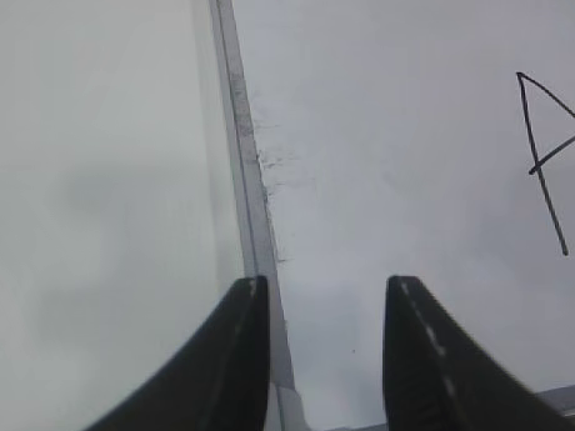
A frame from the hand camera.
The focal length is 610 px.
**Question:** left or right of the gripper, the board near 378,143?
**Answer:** Right

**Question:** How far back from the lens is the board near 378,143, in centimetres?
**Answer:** 39.6 cm

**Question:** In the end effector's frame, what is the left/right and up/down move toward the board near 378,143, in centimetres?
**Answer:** Right 3.6 cm; down 5.6 cm

